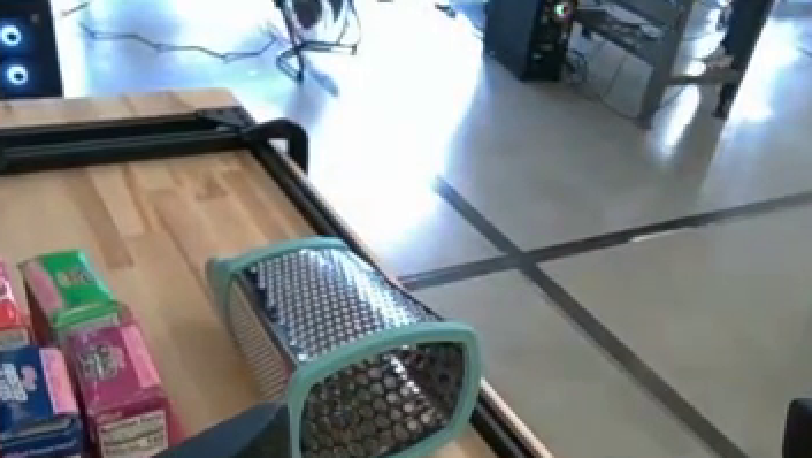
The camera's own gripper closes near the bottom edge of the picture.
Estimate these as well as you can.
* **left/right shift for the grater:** left: 4.4 inches
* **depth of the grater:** 18.8 inches
